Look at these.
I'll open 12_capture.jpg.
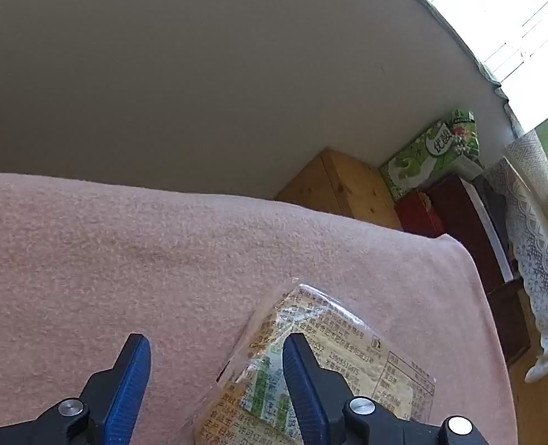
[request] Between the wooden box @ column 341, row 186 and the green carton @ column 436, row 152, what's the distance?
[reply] 11.2 in.
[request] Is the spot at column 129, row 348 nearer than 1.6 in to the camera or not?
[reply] No.
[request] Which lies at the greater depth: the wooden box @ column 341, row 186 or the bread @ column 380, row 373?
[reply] The wooden box.
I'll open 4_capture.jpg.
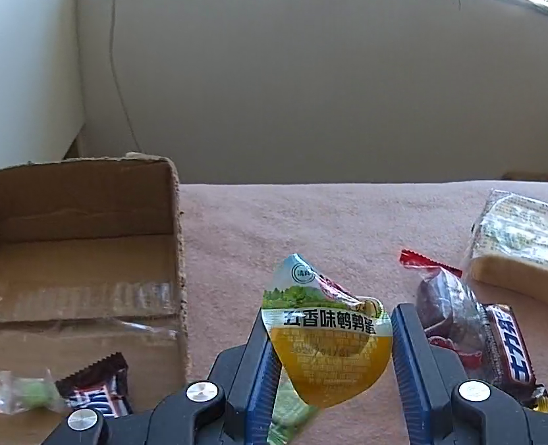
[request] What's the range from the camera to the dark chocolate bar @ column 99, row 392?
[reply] 6.5 in.
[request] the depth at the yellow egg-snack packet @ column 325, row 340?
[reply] 3.9 in.
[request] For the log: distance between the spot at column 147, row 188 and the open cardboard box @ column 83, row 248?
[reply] 2.6 in.
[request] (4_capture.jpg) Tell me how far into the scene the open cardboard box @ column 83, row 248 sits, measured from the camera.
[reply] 10.4 in.
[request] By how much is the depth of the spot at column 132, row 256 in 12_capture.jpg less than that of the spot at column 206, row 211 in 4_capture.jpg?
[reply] 6.4 in.
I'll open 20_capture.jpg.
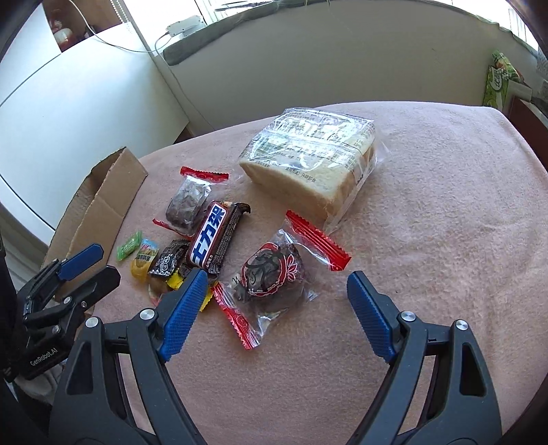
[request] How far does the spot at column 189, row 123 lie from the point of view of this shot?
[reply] 28.1 in.
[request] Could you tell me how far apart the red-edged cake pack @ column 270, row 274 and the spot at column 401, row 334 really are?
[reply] 3.0 in.
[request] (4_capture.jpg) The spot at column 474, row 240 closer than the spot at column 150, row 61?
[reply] Yes.
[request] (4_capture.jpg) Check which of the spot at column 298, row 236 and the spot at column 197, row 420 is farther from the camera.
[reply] The spot at column 298, row 236.
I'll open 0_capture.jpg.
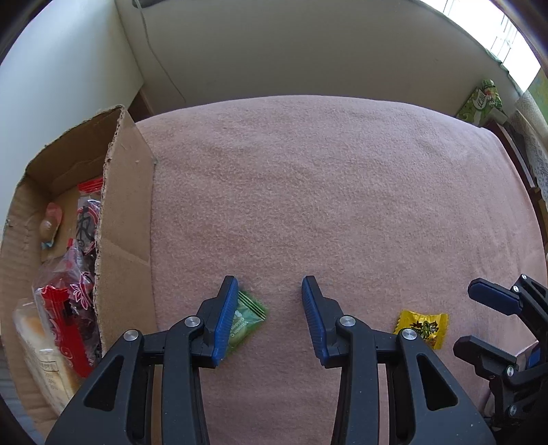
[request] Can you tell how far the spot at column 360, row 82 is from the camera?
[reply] 19.1 in.
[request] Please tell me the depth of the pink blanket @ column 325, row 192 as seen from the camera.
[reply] 5.4 in.
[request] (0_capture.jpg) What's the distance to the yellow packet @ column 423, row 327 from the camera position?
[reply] 3.9 in.
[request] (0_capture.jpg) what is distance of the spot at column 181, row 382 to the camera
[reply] 1.8 in.
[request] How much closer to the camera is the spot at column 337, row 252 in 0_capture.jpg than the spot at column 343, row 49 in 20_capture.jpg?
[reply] 12.2 in.
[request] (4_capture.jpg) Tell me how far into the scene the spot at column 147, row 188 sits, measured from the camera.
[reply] 10.2 in.
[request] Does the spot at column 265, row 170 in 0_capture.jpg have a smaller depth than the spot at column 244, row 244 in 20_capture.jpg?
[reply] Yes.
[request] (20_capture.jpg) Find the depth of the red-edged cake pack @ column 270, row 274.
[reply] 4.5 in.
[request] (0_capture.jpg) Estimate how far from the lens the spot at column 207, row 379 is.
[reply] 4.0 in.
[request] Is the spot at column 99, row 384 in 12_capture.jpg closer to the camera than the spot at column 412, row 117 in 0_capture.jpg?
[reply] Yes.
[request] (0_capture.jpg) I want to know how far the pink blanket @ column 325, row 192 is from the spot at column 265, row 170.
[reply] 1.7 in.
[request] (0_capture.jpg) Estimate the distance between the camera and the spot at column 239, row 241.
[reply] 5.1 in.
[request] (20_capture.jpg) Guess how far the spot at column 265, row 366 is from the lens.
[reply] 4.1 in.
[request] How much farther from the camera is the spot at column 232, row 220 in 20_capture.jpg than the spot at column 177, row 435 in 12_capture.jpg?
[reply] 2.0 in.
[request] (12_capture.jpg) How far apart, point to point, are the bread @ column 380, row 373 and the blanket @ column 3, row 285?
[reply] 6.7 in.
